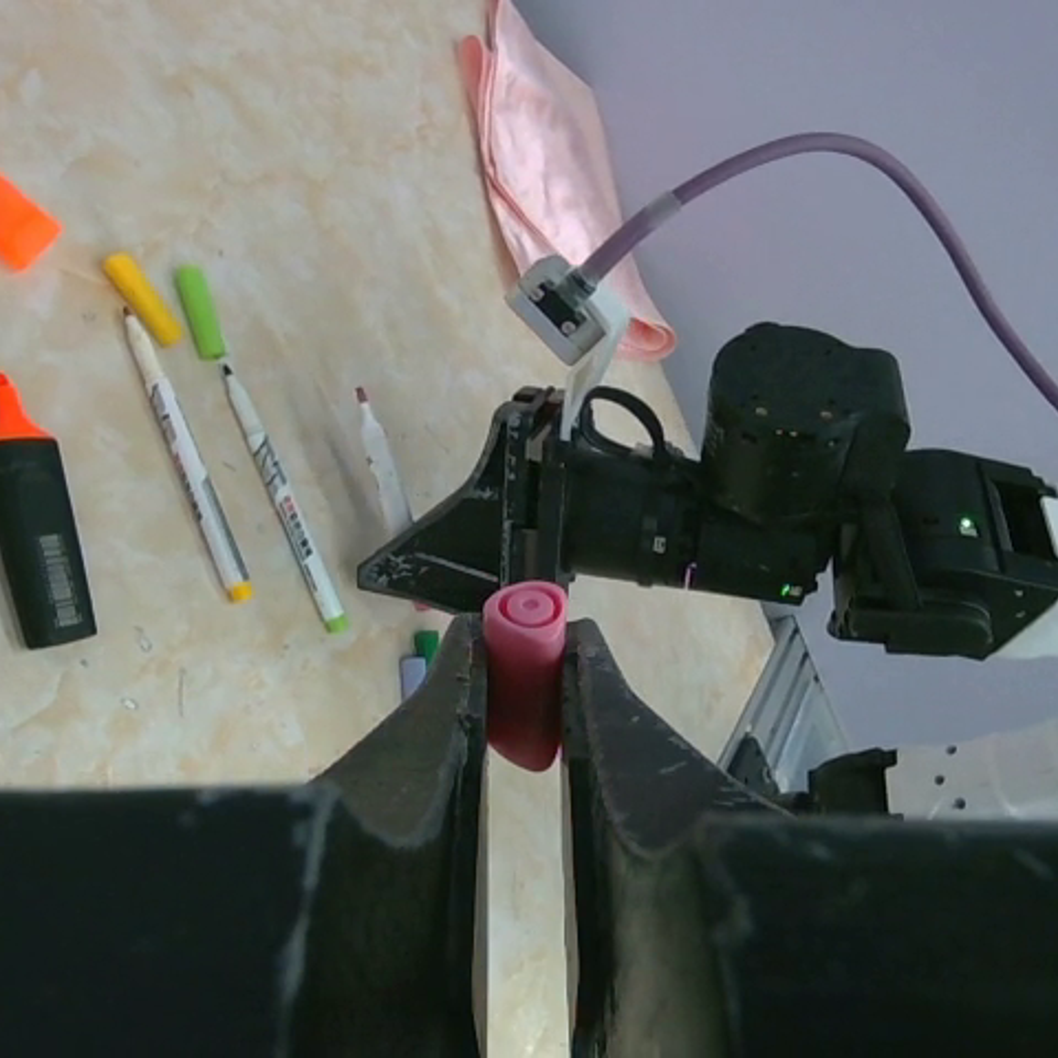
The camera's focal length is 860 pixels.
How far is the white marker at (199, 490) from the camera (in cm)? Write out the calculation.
Real size: about 13.2 cm
Endpoints: (127, 309), (243, 600)
Size in pixels = sqrt((243 - 127)^2 + (600 - 309)^2) = 313 px
Distance = focal length * real size / size in pixels = 860 * 13.2 / 313 = 36.3 cm
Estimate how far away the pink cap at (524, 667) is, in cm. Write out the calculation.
Real size: about 2.9 cm
Endpoints: (524, 583), (524, 768)
Size in pixels = 768 - 583 = 185 px
Distance = focal length * real size / size in pixels = 860 * 2.9 / 185 = 13.5 cm
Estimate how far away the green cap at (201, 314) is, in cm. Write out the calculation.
Real size: about 4.5 cm
Endpoints: (186, 265), (215, 360)
Size in pixels = sqrt((215 - 186)^2 + (360 - 265)^2) = 99 px
Distance = focal length * real size / size in pixels = 860 * 4.5 / 99 = 39.1 cm
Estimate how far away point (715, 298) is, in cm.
84.5
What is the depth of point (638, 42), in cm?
79.6
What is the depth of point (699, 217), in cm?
82.5
